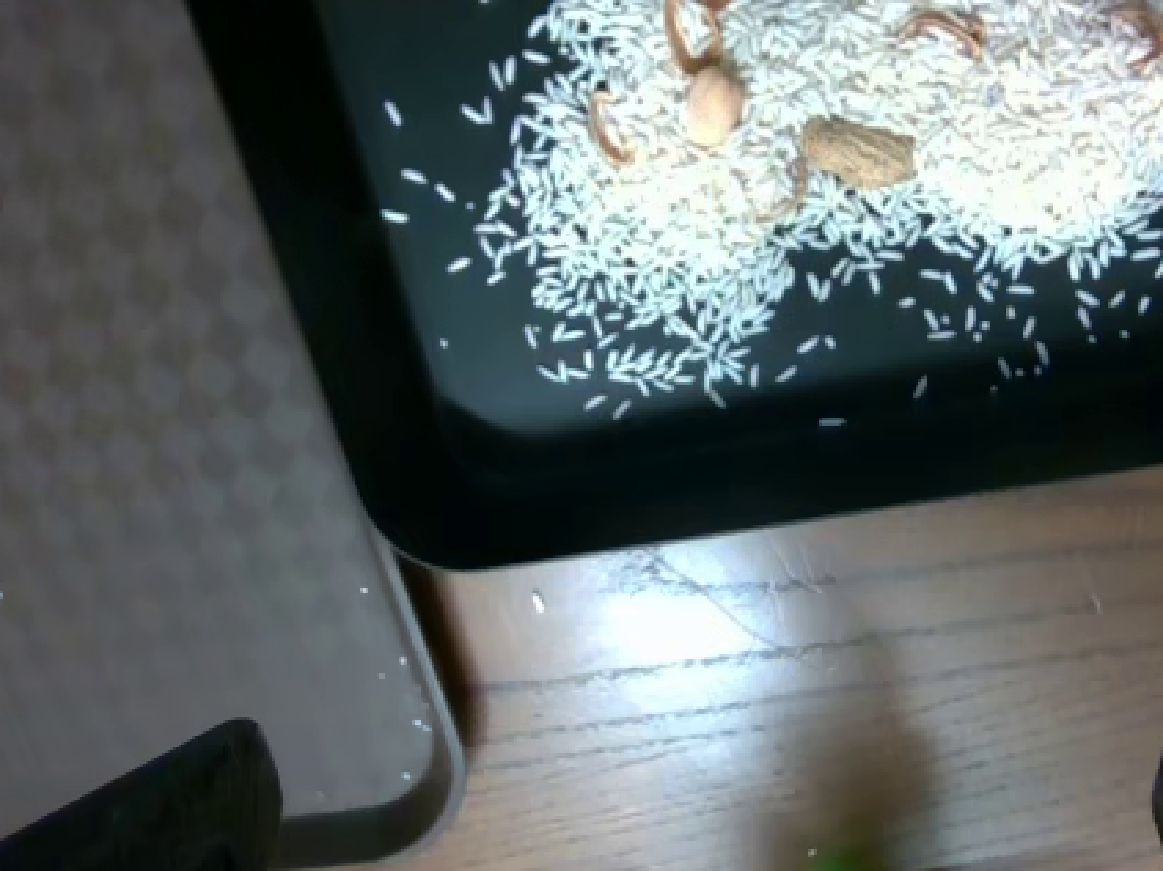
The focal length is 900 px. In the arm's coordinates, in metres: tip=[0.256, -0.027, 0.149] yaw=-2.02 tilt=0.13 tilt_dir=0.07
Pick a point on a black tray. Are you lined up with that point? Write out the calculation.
Black tray: pixel (501, 476)
Going straight down, the gripper lands at: (739, 413)
Gap right in the image ~ -0.069 m
Gap up in the image ~ -0.020 m
Image right, in the arm's axes = (cos(yaw), sin(yaw)) = (cos(-2.02), sin(-2.02)) = (-0.434, -0.901)
Image up, in the arm's axes = (-sin(yaw), cos(yaw)) = (0.901, -0.434)
Move = gap right * image right + gap up * image up = -0.069 * (-0.434, -0.901) + (-0.020) * (0.901, -0.434) = (0.012, 0.071) m
Target = tip + move = (0.256, -0.027) + (0.012, 0.071) = (0.268, 0.044) m
Distance to move = sqrt(0.012**2 + 0.071**2) = 0.072 m
Lined up (within 0.02 m)? 0.072 >= 0.02, so no
